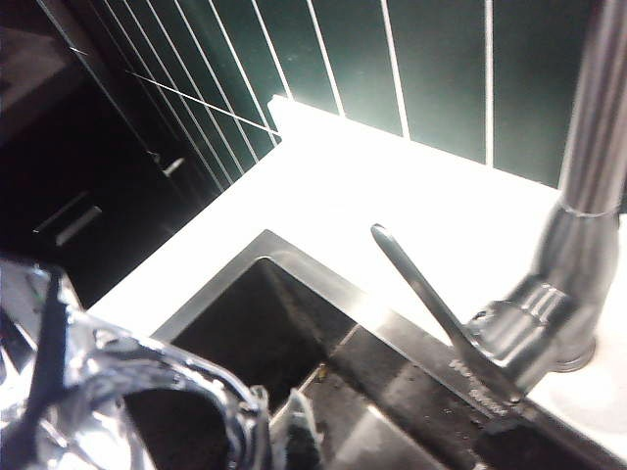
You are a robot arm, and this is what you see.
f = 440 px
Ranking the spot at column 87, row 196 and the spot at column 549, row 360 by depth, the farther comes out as the spot at column 87, row 196.
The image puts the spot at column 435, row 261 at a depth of 0.365 m.
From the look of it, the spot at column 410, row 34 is 0.303 m from the camera.
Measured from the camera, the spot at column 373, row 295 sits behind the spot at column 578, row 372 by 0.078 m.
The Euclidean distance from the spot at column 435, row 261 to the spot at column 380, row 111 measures 0.136 m.
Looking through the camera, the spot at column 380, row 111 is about 0.383 m away.
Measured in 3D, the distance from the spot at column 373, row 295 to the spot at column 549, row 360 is 0.159 m.
